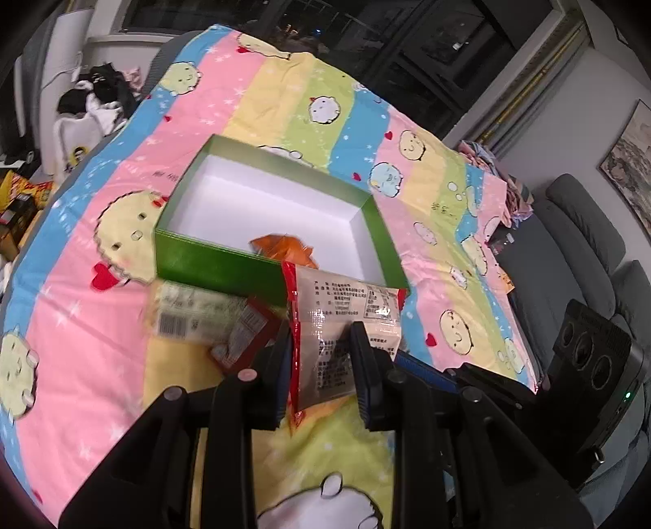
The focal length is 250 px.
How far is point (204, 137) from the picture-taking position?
0.382m

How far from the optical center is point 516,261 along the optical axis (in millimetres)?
784

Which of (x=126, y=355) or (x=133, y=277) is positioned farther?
(x=133, y=277)

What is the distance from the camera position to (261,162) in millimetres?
332

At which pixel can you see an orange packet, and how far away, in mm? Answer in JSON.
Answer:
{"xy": [285, 248], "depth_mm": 243}

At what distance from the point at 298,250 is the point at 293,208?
16.1cm

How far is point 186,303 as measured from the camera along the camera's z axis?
0.645ft

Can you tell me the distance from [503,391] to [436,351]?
0.765ft

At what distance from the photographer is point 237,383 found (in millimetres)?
69

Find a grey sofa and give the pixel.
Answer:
(578, 228)

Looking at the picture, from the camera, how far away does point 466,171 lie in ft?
2.437

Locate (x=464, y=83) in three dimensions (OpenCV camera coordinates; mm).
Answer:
(857, -1128, 1053)

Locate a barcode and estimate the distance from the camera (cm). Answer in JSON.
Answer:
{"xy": [172, 325], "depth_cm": 17.8}

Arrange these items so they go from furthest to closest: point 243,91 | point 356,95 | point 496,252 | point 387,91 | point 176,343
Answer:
1. point 387,91
2. point 496,252
3. point 356,95
4. point 243,91
5. point 176,343

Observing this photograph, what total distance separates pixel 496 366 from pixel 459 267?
28.5 centimetres

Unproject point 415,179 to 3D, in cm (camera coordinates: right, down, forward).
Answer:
(25.8, -25.1, 66.1)

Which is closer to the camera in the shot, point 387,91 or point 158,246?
point 158,246

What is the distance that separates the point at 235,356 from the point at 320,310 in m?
0.108

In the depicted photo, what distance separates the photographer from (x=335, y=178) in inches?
14.61

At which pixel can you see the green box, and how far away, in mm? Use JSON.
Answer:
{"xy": [212, 265], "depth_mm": 198}

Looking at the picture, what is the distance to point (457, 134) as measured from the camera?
1289 mm

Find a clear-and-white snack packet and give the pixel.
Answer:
(346, 309)

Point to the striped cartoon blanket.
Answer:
[102,334]
